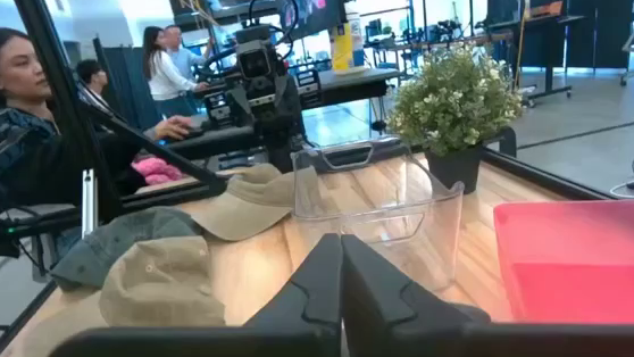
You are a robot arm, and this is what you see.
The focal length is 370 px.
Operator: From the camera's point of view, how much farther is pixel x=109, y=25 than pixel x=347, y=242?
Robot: 13.4 feet
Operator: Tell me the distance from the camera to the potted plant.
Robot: 1.6 feet
